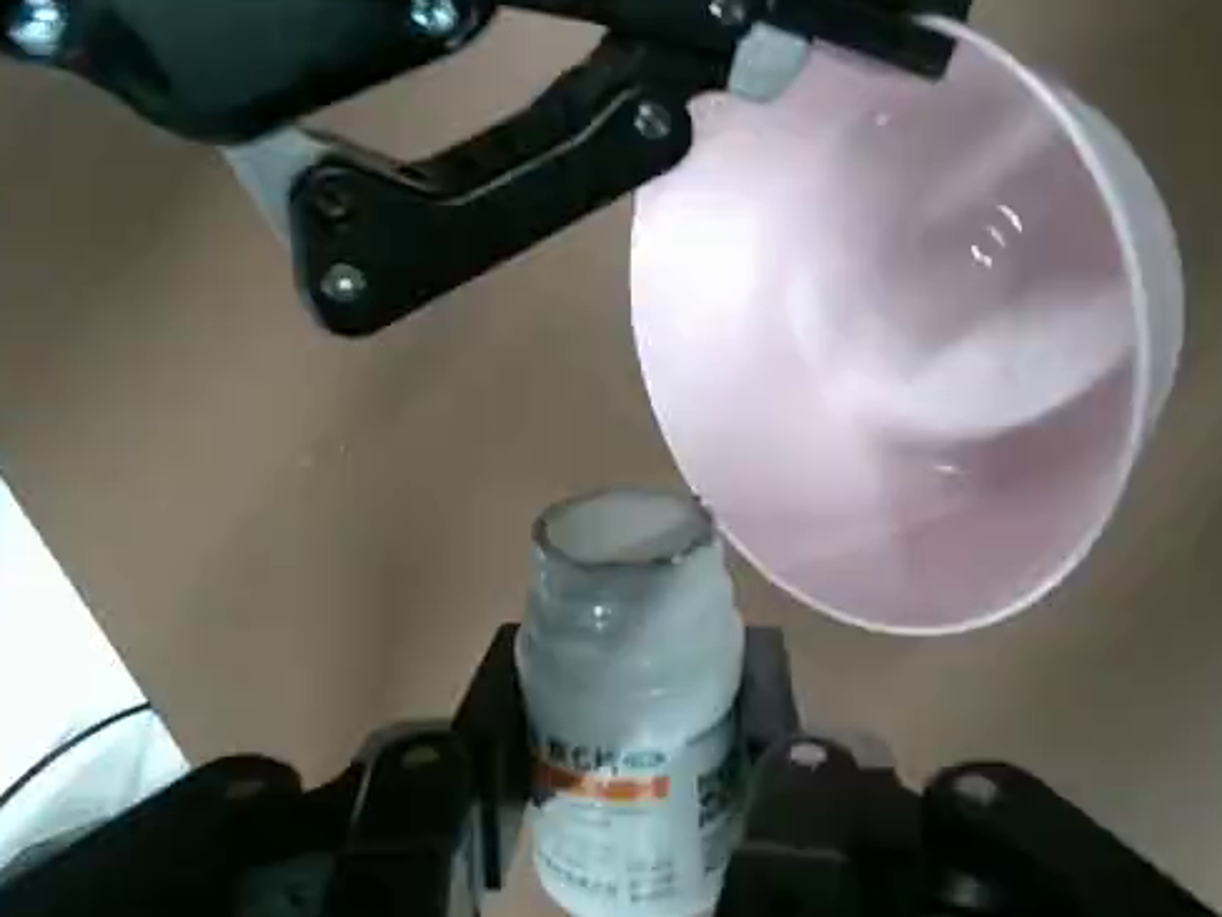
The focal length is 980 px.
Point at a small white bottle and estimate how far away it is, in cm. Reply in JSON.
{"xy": [629, 710], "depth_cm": 12.1}
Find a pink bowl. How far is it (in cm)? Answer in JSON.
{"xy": [902, 334], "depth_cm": 22.6}
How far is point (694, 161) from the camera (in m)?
0.216
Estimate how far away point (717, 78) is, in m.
0.145
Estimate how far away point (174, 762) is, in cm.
55.2
